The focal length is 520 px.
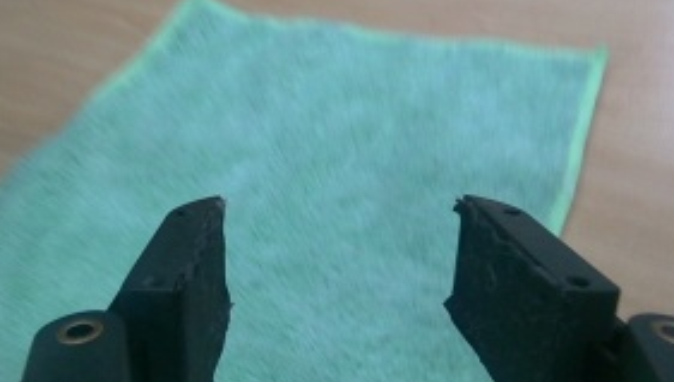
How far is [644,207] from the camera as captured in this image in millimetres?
200

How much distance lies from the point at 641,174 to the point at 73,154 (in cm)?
26.4

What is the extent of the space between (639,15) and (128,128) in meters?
0.270

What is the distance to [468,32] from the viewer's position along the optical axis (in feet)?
0.949

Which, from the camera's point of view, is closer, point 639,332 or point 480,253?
point 639,332

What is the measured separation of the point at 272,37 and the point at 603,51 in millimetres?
177

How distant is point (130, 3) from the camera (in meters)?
0.375

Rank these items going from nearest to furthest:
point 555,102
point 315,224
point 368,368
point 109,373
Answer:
point 109,373 → point 368,368 → point 315,224 → point 555,102

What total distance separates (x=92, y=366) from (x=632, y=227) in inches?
7.58

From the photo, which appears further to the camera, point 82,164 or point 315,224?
point 82,164

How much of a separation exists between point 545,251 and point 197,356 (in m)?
0.055

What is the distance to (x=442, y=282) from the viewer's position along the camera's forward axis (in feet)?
0.624

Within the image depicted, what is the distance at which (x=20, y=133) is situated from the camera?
287 mm

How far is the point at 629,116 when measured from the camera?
0.232 m

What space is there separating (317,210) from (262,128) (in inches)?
2.35

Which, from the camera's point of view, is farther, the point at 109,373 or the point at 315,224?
the point at 315,224

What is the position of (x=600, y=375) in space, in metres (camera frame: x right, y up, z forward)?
(0.035, -0.024, 0.071)

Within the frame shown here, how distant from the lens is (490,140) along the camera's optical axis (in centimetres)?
23.3

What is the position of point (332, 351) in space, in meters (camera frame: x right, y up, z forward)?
(-0.002, -0.055, 0.178)

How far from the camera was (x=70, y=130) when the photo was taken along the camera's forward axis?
0.928ft

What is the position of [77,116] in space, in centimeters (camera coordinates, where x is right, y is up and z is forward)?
(-15.0, 4.3, 29.1)

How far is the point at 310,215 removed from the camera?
0.216 metres

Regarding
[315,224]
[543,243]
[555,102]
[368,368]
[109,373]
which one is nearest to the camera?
[109,373]
